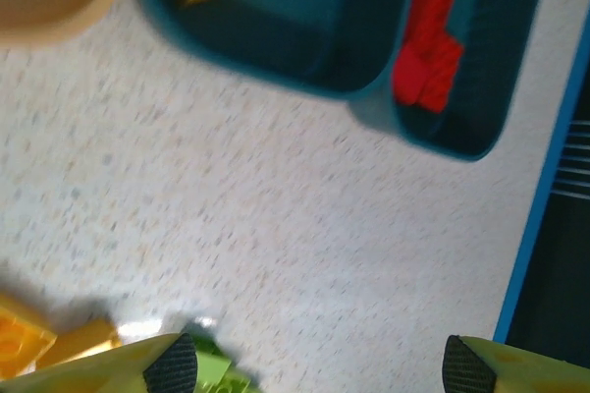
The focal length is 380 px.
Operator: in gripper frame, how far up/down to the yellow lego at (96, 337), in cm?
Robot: Down: 9.6 cm
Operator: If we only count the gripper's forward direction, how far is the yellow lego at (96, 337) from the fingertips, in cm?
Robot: 9.9 cm
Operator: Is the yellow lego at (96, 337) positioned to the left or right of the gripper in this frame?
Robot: Left
